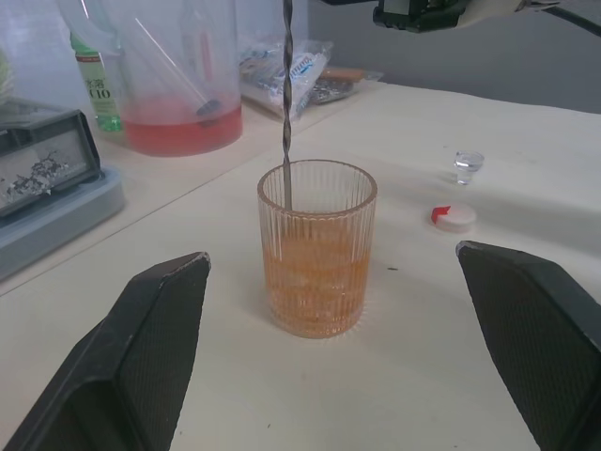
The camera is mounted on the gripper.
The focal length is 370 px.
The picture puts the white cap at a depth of 13 in.
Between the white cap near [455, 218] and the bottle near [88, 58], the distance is 19 in.
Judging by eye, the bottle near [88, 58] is 19 in from the camera.
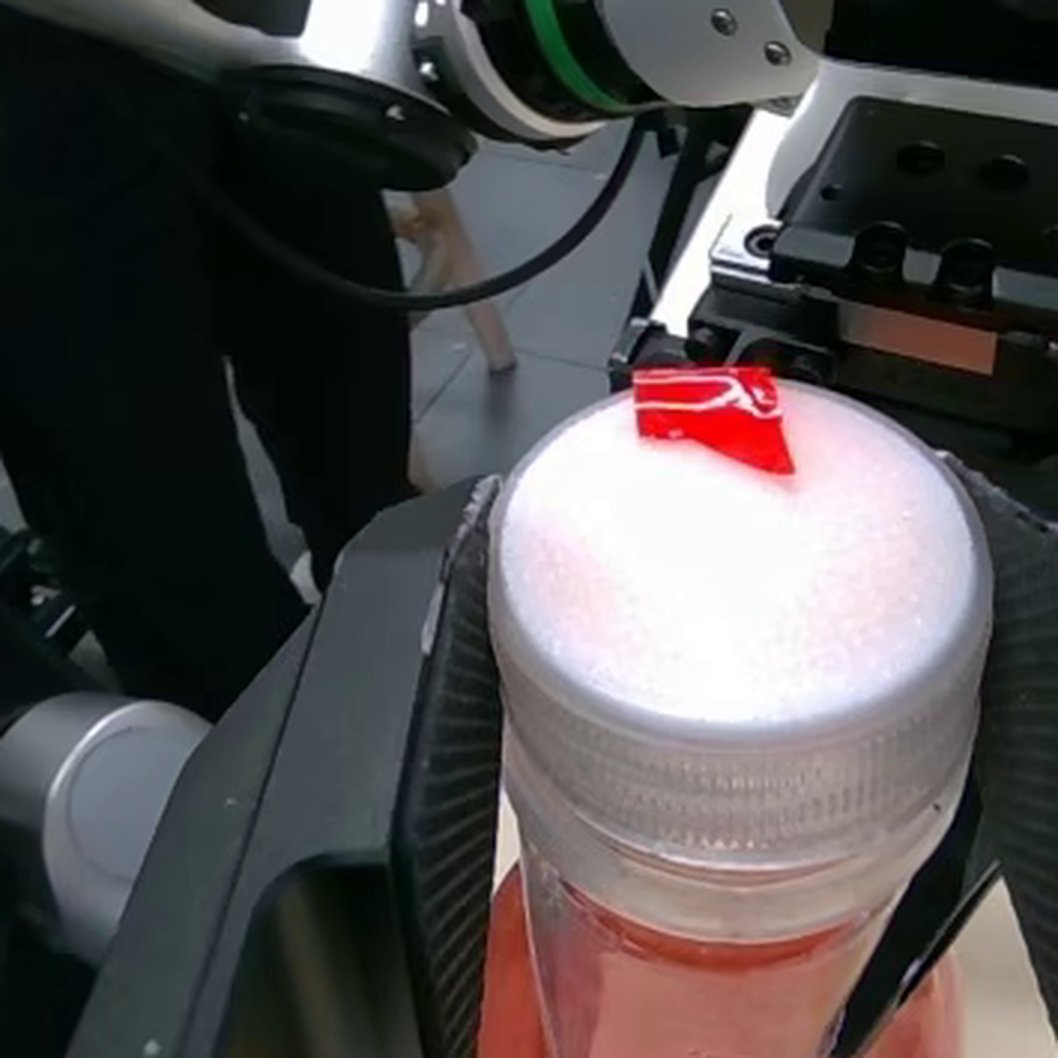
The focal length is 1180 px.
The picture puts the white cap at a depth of 3 in.
